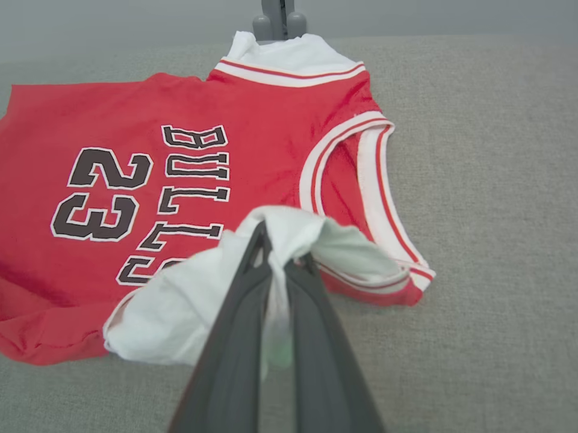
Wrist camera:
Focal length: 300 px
- the surface at 270,140/the surface at 152,376 farther from lens: the surface at 270,140
- closer: the surface at 445,296 or the surface at 43,183: the surface at 445,296
- measured depth of the surface at 27,233: 9.7 in
- lens-to-surface at 189,250 distance: 8.8 in
